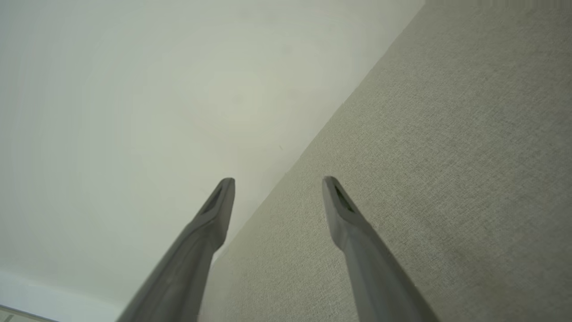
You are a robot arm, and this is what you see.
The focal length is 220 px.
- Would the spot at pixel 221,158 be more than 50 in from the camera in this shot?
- No
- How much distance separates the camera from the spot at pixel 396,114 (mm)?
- 268 mm or so.
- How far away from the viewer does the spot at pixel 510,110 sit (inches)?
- It's about 6.4 in away.
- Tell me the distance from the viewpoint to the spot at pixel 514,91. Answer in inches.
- 6.5 in.
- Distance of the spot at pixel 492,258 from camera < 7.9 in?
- Yes
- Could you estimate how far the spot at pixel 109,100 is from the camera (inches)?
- Roughly 22.8 in.
